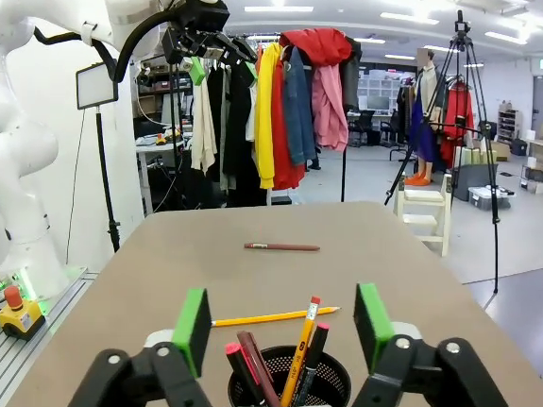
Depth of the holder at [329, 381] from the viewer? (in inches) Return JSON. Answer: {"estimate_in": 9.2}
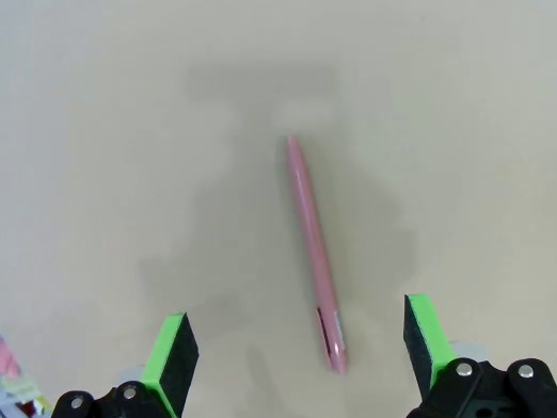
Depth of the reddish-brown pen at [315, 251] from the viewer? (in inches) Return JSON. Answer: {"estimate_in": 8.3}
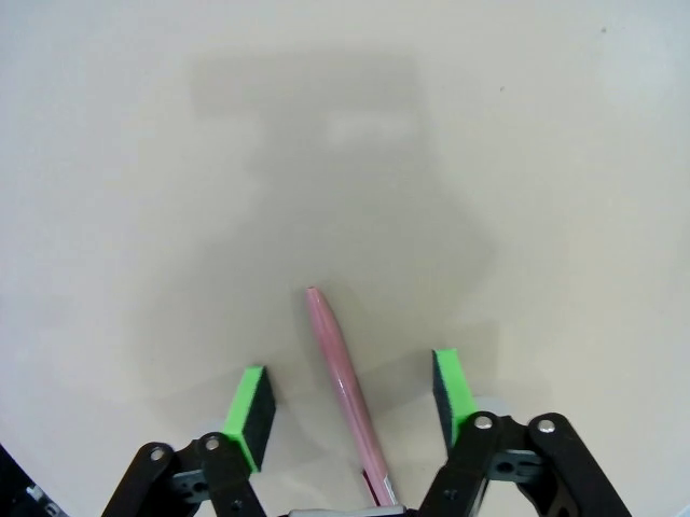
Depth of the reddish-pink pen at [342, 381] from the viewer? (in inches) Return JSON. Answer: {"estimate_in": 6.1}
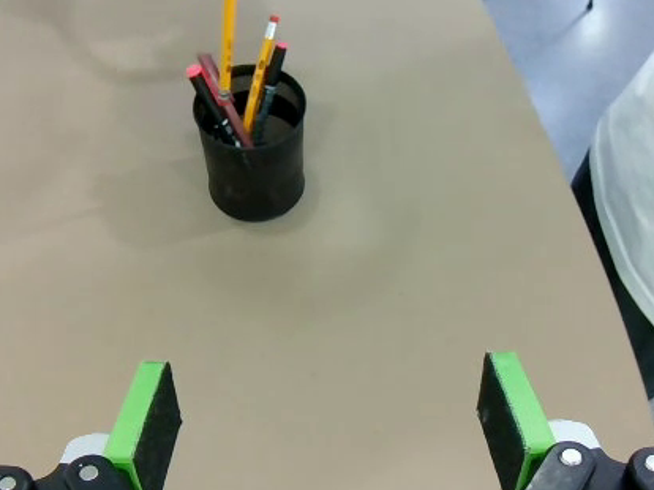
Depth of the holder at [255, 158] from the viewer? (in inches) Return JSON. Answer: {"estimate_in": 15.9}
